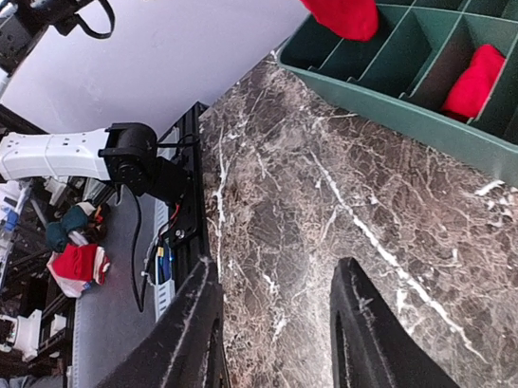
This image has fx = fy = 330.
Q1. The gripper needs to line up with the red fabric at pixel (x=346, y=9); what side-to-side move does that take (cm)? No need to be exact. Write numbers in words.
A1. Right: seven centimetres

Q2. In gripper-forward terms, how far away is the red fabric at pixel (x=346, y=9) from the tips (cm)? No need to be exact. Write numbers in words.
A2. Twenty-eight centimetres

